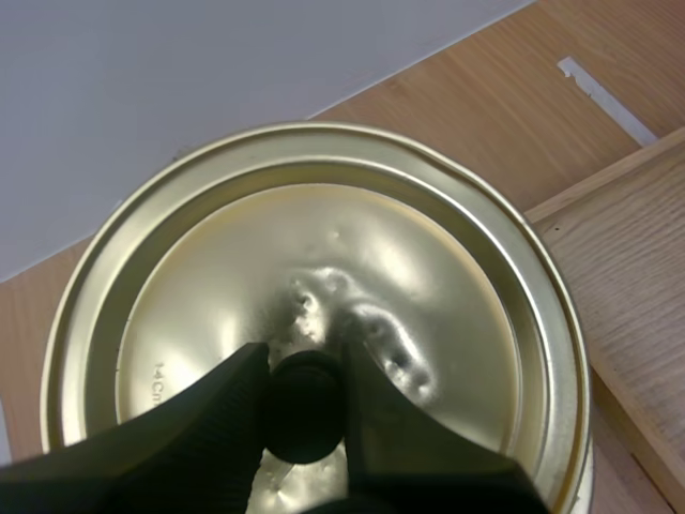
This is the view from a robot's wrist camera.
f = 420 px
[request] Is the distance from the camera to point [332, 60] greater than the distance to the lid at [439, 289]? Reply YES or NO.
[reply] YES
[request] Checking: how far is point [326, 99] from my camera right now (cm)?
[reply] 30.9 centimetres
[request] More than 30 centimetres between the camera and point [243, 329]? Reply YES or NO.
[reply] NO
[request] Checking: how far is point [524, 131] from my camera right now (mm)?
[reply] 282 millimetres
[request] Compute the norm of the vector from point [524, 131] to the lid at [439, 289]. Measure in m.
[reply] 0.193 metres
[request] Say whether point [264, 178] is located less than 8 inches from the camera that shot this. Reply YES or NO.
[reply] YES
